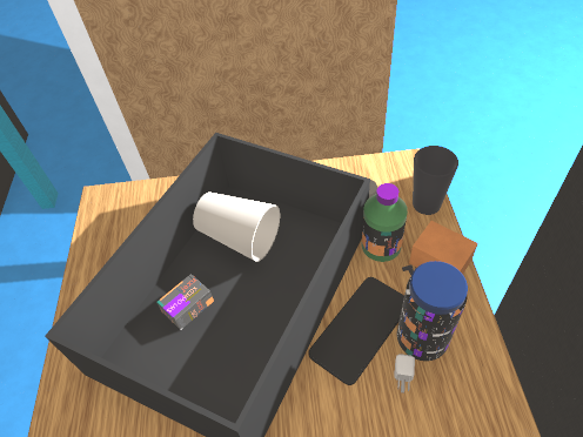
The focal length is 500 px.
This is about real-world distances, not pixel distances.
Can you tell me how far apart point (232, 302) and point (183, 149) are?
27.33 inches

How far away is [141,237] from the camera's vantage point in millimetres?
698

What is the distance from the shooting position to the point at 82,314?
0.637 metres

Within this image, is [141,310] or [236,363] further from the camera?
[141,310]

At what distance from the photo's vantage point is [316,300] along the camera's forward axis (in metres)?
0.648

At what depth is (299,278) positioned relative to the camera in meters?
0.756

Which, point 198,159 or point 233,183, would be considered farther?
point 233,183

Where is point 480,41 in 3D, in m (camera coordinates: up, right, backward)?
(0.880, 0.938, -2.458)

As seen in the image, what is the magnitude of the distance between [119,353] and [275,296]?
22.9 centimetres

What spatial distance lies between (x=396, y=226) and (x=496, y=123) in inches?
63.31

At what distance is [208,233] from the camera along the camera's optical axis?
76.5 centimetres

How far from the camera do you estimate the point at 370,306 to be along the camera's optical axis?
28.08 inches

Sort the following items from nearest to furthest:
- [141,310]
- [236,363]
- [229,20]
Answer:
[236,363] → [141,310] → [229,20]

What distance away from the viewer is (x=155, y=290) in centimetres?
76.2

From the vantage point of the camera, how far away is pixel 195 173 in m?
0.772

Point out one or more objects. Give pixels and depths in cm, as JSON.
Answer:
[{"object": "box", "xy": [185, 301], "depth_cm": 71.1}, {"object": "jar", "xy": [431, 309], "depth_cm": 55.8}, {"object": "charger", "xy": [404, 370], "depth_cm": 63.3}, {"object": "block", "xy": [442, 247], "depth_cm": 72.1}]

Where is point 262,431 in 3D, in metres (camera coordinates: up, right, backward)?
(-0.257, -0.034, -0.605)

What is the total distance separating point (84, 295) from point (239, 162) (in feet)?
1.041
